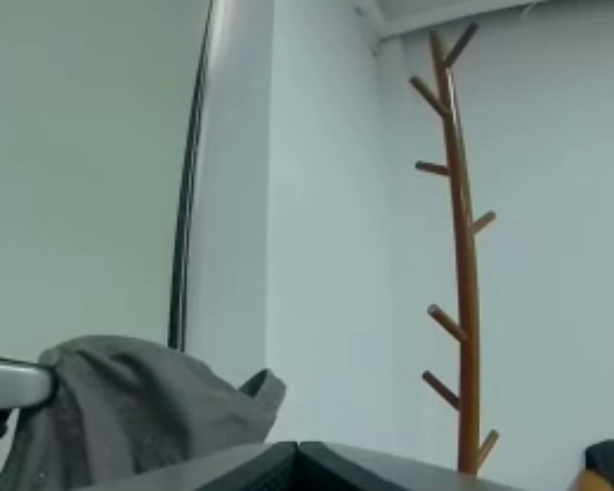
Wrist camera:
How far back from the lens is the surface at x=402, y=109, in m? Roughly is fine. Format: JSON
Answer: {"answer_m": 1.66}
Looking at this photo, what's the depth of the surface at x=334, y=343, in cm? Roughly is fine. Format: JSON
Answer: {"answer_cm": 96}
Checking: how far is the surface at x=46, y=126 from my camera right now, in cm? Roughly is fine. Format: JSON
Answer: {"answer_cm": 56}
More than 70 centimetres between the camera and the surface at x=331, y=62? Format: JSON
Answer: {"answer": true}
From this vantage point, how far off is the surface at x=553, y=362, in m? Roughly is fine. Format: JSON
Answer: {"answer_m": 1.21}
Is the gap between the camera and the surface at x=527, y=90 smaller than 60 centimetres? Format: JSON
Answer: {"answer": false}
